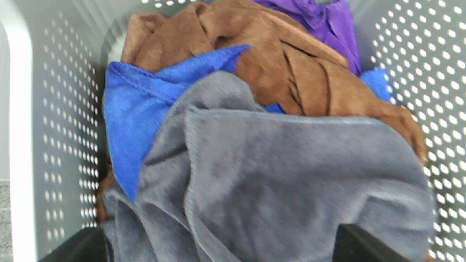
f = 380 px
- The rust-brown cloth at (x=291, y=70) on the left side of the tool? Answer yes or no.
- No.
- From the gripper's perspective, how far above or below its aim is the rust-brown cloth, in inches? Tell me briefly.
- Go 1.1 inches up.
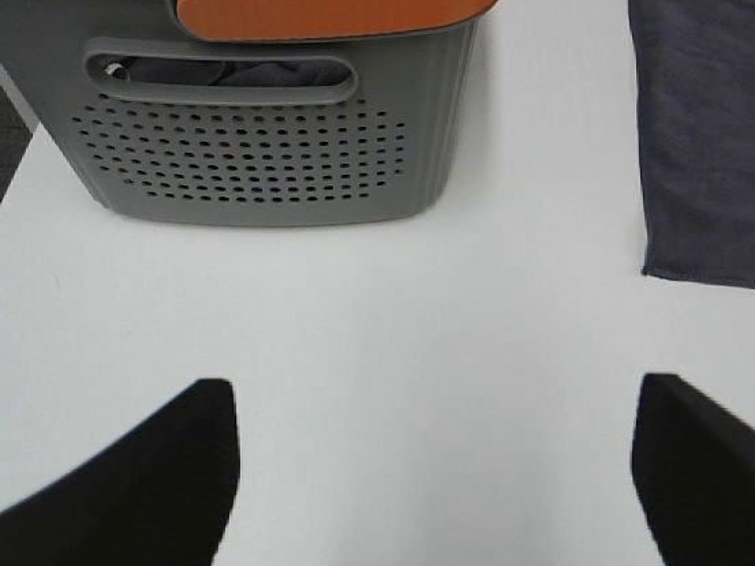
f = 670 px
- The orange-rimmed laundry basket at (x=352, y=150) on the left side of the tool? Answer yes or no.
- Yes.
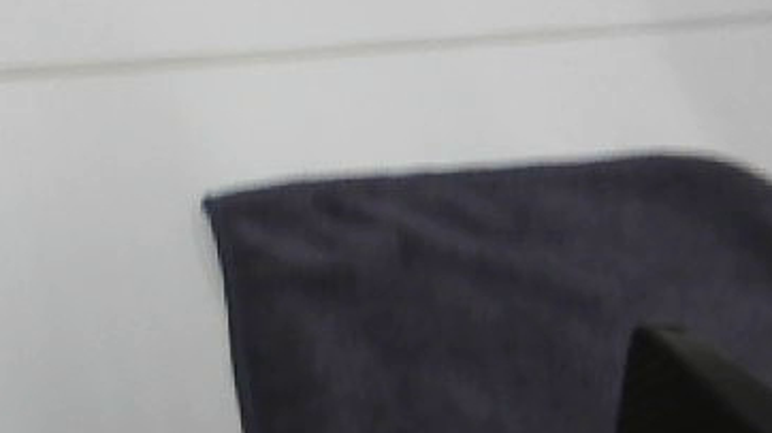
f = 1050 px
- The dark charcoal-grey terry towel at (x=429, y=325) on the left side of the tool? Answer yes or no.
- No.
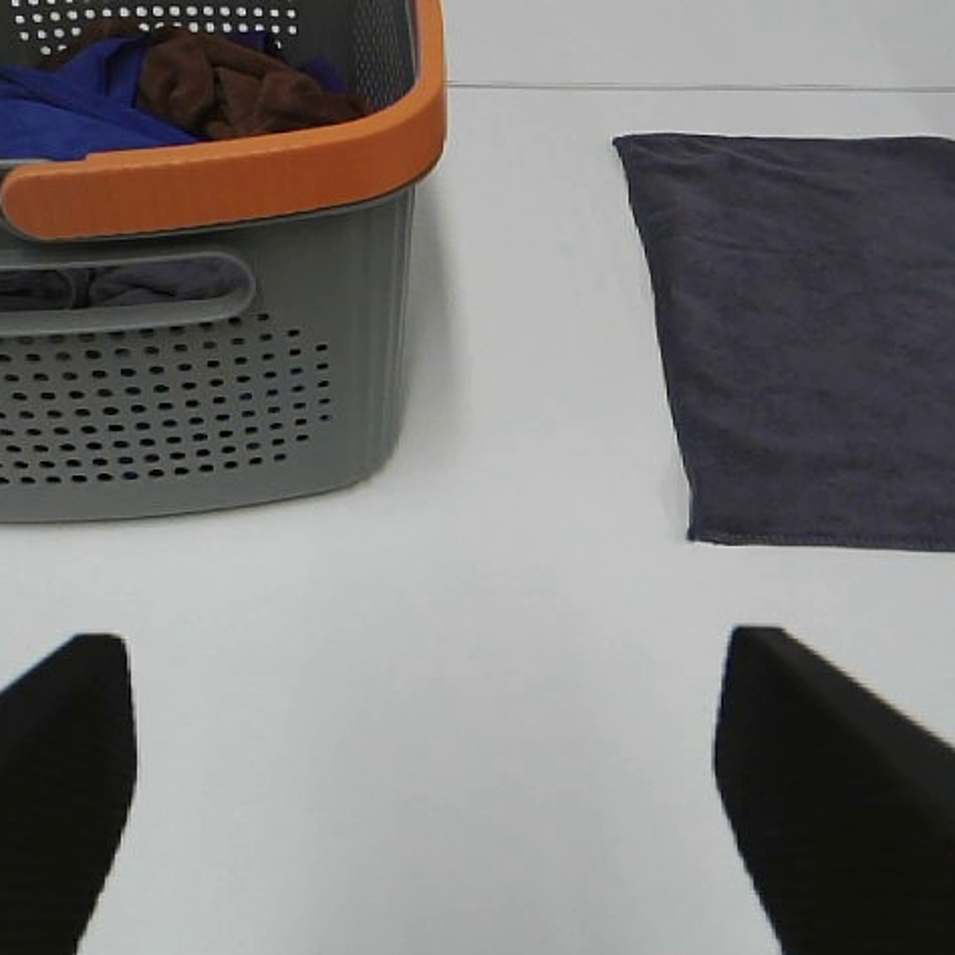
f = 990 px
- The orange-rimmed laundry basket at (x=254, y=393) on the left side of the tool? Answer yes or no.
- Yes.
